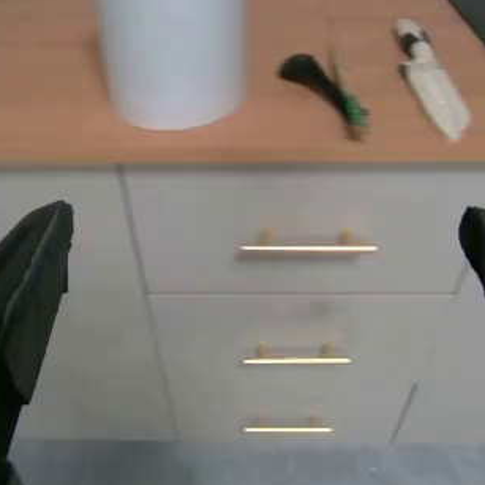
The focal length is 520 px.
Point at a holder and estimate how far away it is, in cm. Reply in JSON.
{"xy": [168, 33], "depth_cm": 41.3}
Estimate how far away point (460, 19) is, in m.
0.65
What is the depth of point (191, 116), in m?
0.47
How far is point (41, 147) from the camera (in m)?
0.45
